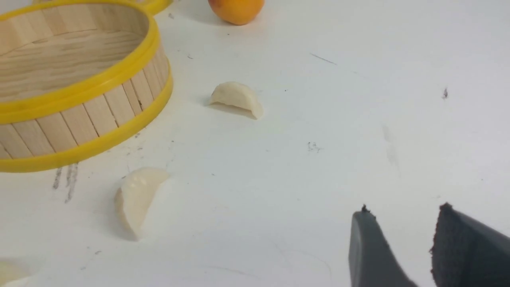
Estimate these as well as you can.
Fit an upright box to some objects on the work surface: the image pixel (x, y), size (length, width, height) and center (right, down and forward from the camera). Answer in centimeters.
white dumpling: [133, 200]; [5.6, 1.8, 2.5]; [-8.7, 3.9, 27.9] cm

